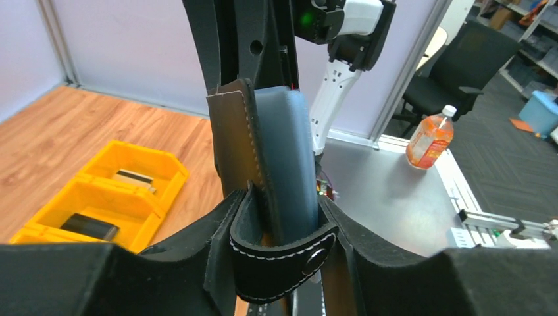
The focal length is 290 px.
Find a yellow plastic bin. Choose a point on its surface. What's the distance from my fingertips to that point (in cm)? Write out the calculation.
Where the fingertips would meet: at (282, 196), depth ~ 14.9 cm
Yellow plastic bin: at (152, 162), depth ~ 65.0 cm
Forward = object depth - fingertip depth = 65.0 - 14.9 = 50.1 cm
Right of the fingertips ~ -30.2 cm
Down from the fingertips ~ -1.4 cm
Total distance = sqrt(forward**2 + right**2 + down**2) = sqrt(50.1**2 + (-30.2)**2 + (-1.4)**2) = 58.5 cm
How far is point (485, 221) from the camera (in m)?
0.754
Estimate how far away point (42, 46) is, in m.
0.803
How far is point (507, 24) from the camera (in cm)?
455.3
